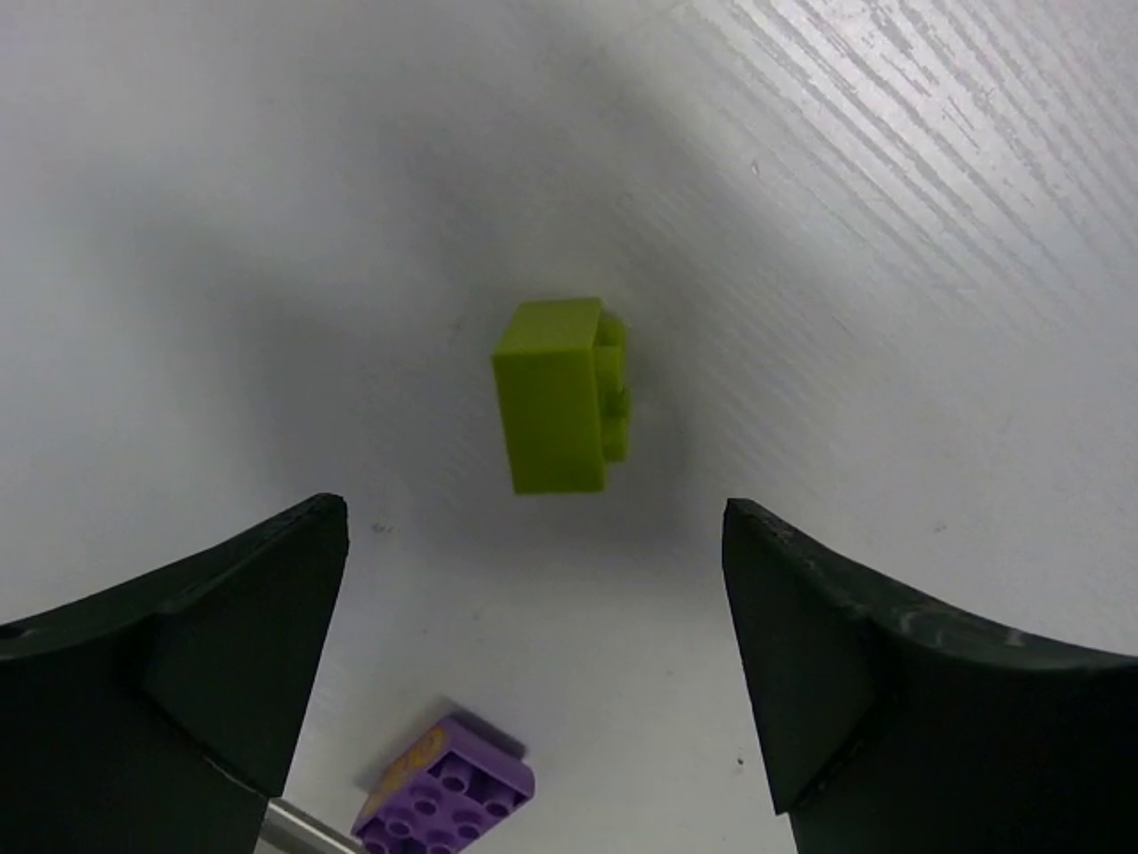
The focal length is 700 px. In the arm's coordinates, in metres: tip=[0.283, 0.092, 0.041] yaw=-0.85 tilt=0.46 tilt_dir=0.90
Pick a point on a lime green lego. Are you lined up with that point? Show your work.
Lime green lego: pixel (559, 356)
Where the gripper would land: (530, 512)
Gap right in the image ~ 0.007 m
Gap up in the image ~ 0.037 m
Image right, in the arm's axes = (cos(yaw), sin(yaw)) = (cos(-0.85), sin(-0.85)) = (0.660, -0.751)
Image up, in the arm's axes = (-sin(yaw), cos(yaw)) = (0.751, 0.660)
Move = gap right * image right + gap up * image up = 0.007 * (0.660, -0.751) + 0.037 * (0.751, 0.660) = (0.032, 0.019) m
Target = tip + move = (0.283, 0.092) + (0.032, 0.019) = (0.315, 0.111) m
Distance to move = sqrt(0.032**2 + 0.019**2) = 0.037 m
Lined up (within 0.02 m)? 0.037 >= 0.02, so no
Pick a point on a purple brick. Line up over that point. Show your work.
Purple brick: pixel (456, 783)
Where the gripper would land: (530, 512)
Gap right in the image ~ -0.028 m
Gap up in the image ~ -0.110 m
Image right, in the arm's axes = (cos(yaw), sin(yaw)) = (cos(-0.85), sin(-0.85)) = (0.660, -0.751)
Image up, in the arm's axes = (-sin(yaw), cos(yaw)) = (0.751, 0.660)
Move = gap right * image right + gap up * image up = -0.028 * (0.660, -0.751) + (-0.110) * (0.751, 0.660) = (-0.101, -0.052) m
Target = tip + move = (0.283, 0.092) + (-0.101, -0.052) = (0.182, 0.040) m
Distance to move = sqrt((-0.101)**2 + (-0.052)**2) = 0.114 m
Lined up before the move (within 0.02 m)? 0.114 >= 0.02, so no
